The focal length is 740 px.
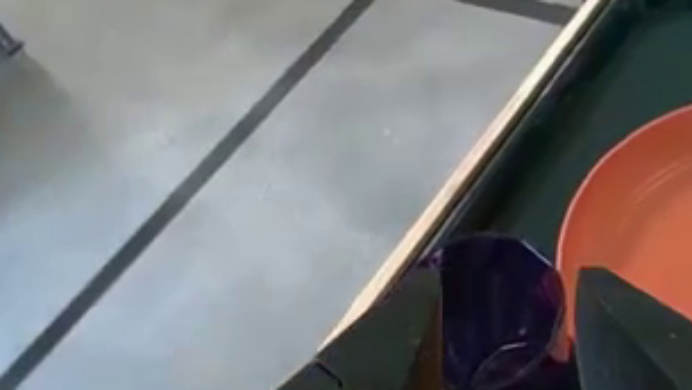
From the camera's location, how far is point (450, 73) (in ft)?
6.29

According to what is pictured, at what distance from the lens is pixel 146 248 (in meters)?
1.97

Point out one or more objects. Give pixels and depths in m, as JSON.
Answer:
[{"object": "cup", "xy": [495, 307], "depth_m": 0.421}]

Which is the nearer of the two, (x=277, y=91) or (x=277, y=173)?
(x=277, y=173)

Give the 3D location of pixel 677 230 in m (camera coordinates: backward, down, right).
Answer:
(-0.456, 0.023, 0.216)

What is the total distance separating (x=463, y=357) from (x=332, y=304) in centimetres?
119.5

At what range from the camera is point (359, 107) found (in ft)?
6.49

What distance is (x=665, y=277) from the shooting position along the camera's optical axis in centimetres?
44.1

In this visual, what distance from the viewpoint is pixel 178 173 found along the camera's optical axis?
6.925 ft

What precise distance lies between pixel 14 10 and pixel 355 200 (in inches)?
79.64

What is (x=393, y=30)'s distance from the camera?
2.13 m

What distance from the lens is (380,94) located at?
198.3 centimetres

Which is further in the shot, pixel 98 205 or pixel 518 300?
pixel 98 205

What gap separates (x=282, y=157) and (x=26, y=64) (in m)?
1.32

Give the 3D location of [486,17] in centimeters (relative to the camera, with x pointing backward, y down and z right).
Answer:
(-200.6, -49.7, 39.3)

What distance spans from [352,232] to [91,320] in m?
0.69

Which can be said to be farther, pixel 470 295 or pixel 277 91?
pixel 277 91

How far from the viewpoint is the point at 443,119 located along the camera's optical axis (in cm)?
182.7
